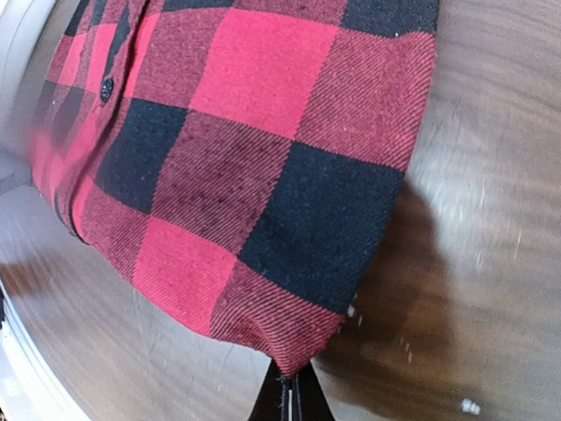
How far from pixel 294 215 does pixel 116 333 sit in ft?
0.480

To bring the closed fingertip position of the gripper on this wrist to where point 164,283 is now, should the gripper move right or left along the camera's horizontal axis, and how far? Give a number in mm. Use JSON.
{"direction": "left", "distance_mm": 44}

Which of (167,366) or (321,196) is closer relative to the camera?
(321,196)

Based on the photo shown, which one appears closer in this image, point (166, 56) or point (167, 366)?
point (166, 56)

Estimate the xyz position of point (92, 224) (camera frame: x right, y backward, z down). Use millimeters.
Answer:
(-83, -110, 7)

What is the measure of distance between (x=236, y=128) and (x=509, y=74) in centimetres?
9.9

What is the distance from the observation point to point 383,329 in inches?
3.67

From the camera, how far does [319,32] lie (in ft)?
0.277

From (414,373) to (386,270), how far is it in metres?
0.040

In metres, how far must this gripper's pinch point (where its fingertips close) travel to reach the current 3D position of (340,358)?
0.020

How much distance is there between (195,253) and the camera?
0.305 ft

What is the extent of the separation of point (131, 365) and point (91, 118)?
0.143 meters

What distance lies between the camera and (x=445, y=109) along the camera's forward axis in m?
0.087

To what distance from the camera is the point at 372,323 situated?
9.5 cm

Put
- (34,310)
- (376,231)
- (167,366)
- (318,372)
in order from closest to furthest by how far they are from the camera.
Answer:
(376,231), (318,372), (167,366), (34,310)

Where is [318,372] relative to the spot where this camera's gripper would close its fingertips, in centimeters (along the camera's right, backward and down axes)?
(1.1, -0.9, 0.8)

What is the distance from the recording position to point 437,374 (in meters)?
0.084

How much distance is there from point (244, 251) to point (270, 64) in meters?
0.060

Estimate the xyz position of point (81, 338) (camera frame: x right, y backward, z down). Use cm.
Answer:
(-15.3, -17.3, 9.7)

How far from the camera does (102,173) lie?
0.371 feet

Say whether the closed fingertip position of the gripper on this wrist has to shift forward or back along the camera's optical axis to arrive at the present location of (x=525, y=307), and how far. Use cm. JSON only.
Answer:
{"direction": "back", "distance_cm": 1.9}

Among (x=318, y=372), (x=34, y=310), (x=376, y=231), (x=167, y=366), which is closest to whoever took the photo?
(x=376, y=231)

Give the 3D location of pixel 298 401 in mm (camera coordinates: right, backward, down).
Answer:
(3, -65, 49)

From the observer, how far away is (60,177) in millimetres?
129

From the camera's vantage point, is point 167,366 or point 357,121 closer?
point 357,121

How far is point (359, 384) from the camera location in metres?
0.095

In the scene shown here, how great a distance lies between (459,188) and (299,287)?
6.0 cm
